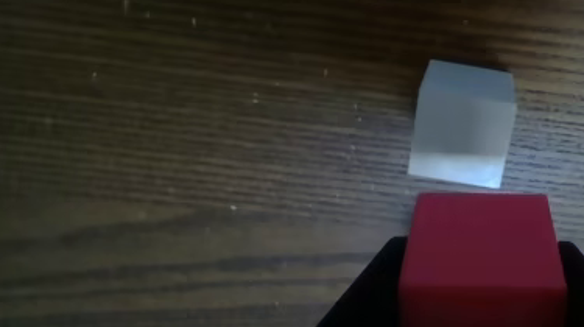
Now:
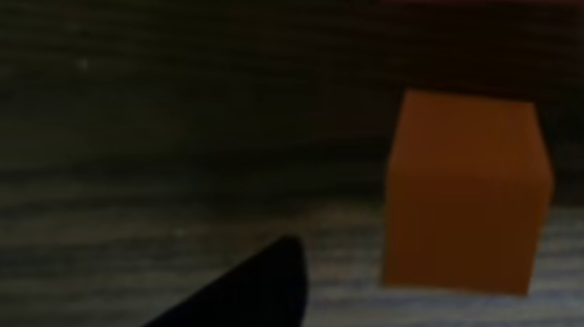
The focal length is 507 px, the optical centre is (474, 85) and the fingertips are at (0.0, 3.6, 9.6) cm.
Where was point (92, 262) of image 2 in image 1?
[221, 319]
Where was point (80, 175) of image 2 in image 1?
[222, 267]
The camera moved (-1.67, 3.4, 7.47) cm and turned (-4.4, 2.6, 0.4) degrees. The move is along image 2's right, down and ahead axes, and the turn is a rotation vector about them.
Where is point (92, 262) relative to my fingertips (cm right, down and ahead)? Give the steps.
In image 1: (221, 319)
Lens distortion: small
Without the rotation = (221, 319) rotated by (4.4, -2.6, -0.4) degrees = (202, 280)
Shift in x = 202 - 92 = 110 px
Pixels from centre = 202 - 474 = -272 px
Depth = (focal length · move right - pixels from centre · move ahead) / shift = (507 · (-1.67) - (-272) · 7.47) / 110 = (-846.69 - (-2031.84)) / 110 = 1185.15 / 110 = 10.8 cm
Right of the camera ≈ -8.3 cm
Down from the camera ≈ 3.8 cm
Offset = (right, down, depth) - fingertips = (-8.3, 3.8, 10.8) - (0.0, 3.6, 9.6) = (-8.3, 0.2, 1.2) cm
Between the fingers? no
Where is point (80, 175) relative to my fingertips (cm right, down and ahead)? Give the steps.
In image 1: (222, 267)
Lens distortion: small
Without the rotation = (222, 267) rotated by (4.4, -2.6, -0.4) degrees = (200, 230)
Shift in x = 200 - 80 = 120 px
Pixels from centre = 200 - 474 = -274 px
Depth = (focal length · move right - pixels from centre · move ahead) / shift = (507 · (-1.67) - (-274) · 7.47) / 120 = (-846.69 - (-2046.78)) / 120 = 1200.09 / 120 = 10.0 cm
Right of the camera = (x - centre x) · depth / focal length = (80 - 474) · 10.0 / 507 = -7.8 cm
Down from the camera = (y - centre y) · depth / focal length = (175 - 85) · 10.0 / 507 = 1.8 cm
Offset = (right, down, depth) - fingertips = (-7.8, 1.8, 10.0) - (0.0, 3.6, 9.6) = (-7.8, -1.8, 0.4) cm
Between the fingers? no
